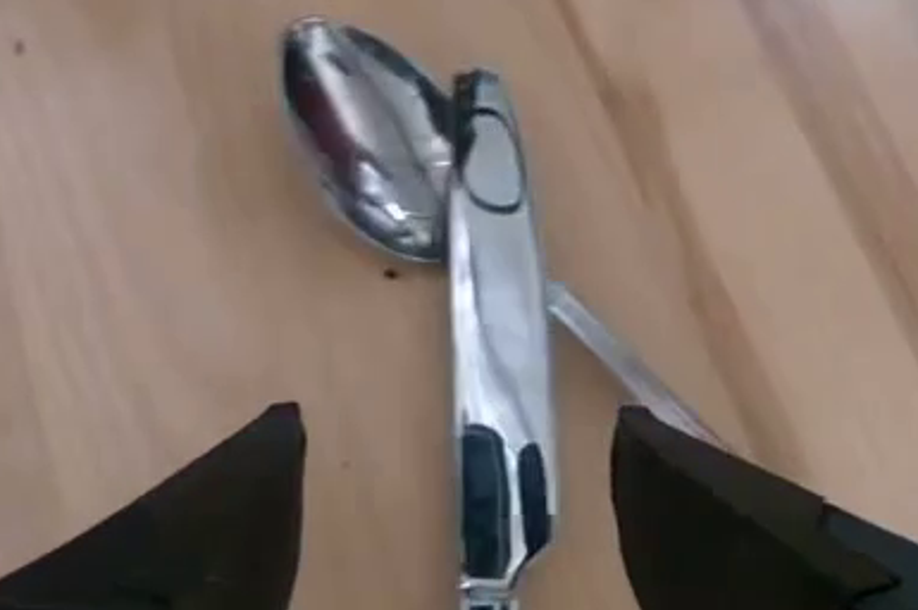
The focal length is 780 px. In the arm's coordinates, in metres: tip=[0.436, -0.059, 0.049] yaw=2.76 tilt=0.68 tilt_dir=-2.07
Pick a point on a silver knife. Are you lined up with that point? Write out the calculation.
Silver knife: at (501, 356)
Spot straight below the gripper: (424, 477)
Offset right in the picture ≈ 0.015 m
Offset up in the picture ≈ 0.022 m
Picture right, in the arm's axes = (cos(yaw), sin(yaw)) = (cos(2.76), sin(2.76)) = (-0.928, 0.372)
Picture up, in the arm's axes = (-sin(yaw), cos(yaw)) = (-0.372, -0.928)
Move = offset right × picture right + offset up × picture up = 0.015 × (-0.928, 0.372) + 0.022 × (-0.372, -0.928) = (-0.022, -0.015) m
Goal = tip + move = (0.436, -0.059) + (-0.022, -0.015) = (0.414, -0.074) m
Distance to move = √((-0.022)² + (-0.015)²) = 0.027 m
Lined up (within 0.02 m)? 0.027 ≥ 0.02, so no
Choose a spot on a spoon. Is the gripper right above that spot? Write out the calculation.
Spoon: at (370, 108)
Spot straight below the gripper: (424, 477)
Offset right in the picture ≈ -0.013 m
Offset up in the picture ≈ 0.073 m
Picture right, in the arm's axes = (cos(yaw), sin(yaw)) = (cos(2.76), sin(2.76)) = (-0.928, 0.372)
Picture up, in the arm's axes = (-sin(yaw), cos(yaw)) = (-0.372, -0.928)
Move = offset right × picture right + offset up × picture up = -0.013 × (-0.928, 0.372) + 0.073 × (-0.372, -0.928) = (-0.015, -0.073) m
Goal = tip + move = (0.436, -0.059) + (-0.015, -0.073) = (0.421, -0.132) m
Distance to move = √((-0.015)² + (-0.073)²) = 0.075 m
Lined up (within 0.02 m)? 0.075 ≥ 0.02, so no
